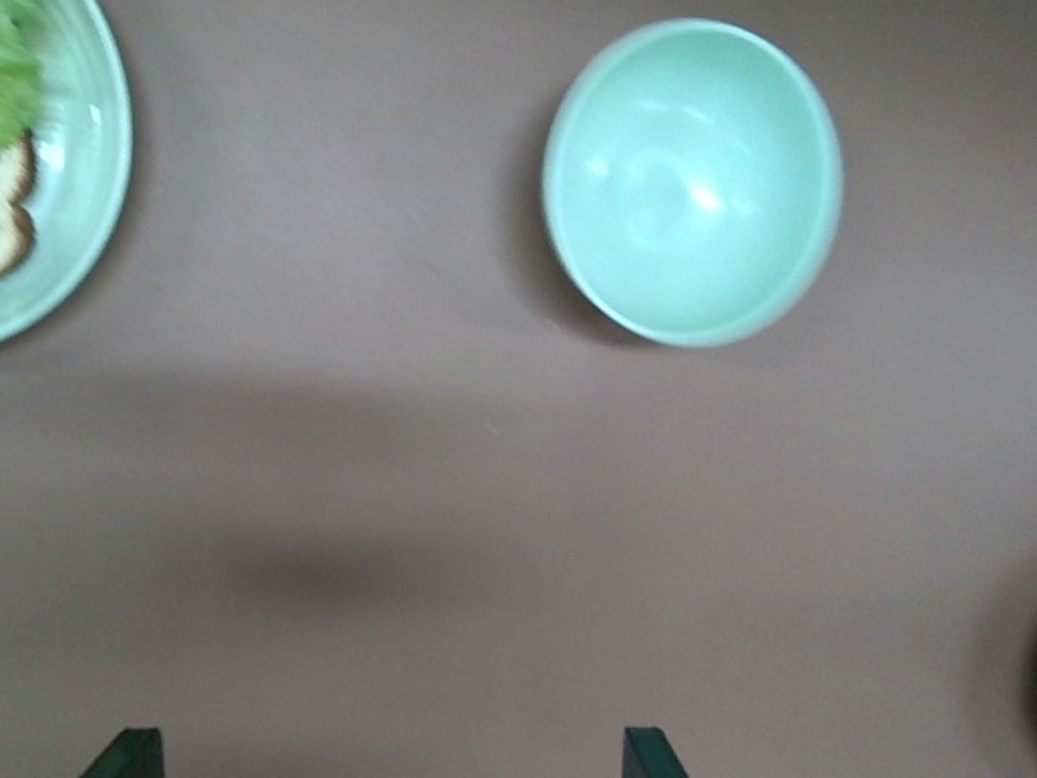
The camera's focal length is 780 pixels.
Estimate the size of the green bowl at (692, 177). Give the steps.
Actual span ≈ 13.8 cm
Edges: (692, 19), (692, 346)
Span in the image = 346 - 19 = 327 px
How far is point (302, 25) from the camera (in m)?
0.348
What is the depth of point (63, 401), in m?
0.362
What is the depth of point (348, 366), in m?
0.381
